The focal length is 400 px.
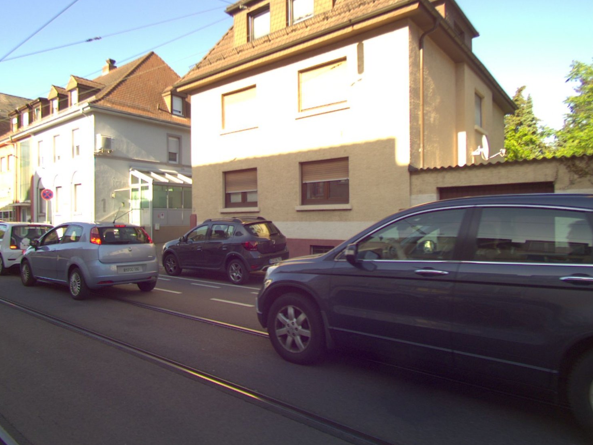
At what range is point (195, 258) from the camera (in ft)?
34.8

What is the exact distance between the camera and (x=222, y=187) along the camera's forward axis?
50.0 ft

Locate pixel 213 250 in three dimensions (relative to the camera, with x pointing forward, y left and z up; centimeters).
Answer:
(1014, 214, -70)

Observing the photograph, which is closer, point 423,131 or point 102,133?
point 423,131

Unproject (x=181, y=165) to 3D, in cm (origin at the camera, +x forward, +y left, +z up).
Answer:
(2609, 769, 370)

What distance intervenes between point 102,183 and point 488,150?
62.0ft

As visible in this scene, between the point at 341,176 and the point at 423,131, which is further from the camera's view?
the point at 341,176

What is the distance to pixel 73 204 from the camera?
2287cm

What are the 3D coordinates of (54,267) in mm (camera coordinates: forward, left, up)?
(7707, 4905, -884)

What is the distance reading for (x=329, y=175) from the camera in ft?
41.5

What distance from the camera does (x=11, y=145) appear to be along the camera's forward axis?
2854 centimetres

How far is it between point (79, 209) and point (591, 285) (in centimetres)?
2490

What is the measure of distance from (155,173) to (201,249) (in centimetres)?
1537

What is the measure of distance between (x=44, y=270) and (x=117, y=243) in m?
1.97

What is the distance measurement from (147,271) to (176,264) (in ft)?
11.0

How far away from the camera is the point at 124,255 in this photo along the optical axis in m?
7.39

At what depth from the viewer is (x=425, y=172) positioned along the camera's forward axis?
10.9 m

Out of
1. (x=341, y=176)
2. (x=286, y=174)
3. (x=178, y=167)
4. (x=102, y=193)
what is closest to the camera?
(x=341, y=176)

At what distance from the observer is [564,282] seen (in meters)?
2.86

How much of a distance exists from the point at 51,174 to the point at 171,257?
1863 cm

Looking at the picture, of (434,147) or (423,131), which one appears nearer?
(423,131)

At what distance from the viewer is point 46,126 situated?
24236 mm

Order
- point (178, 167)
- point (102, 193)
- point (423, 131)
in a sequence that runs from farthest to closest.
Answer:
point (178, 167)
point (102, 193)
point (423, 131)
